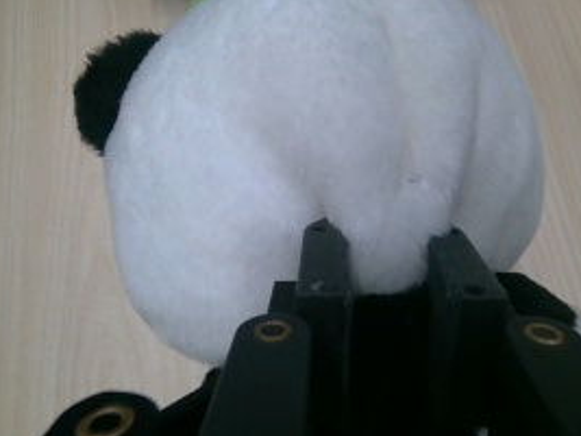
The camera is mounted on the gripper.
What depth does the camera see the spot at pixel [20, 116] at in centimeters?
26.1 centimetres

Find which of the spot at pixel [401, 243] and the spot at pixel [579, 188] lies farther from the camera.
The spot at pixel [579, 188]

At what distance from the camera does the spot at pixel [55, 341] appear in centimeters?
22.4 centimetres

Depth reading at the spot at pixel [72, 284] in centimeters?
23.2 centimetres

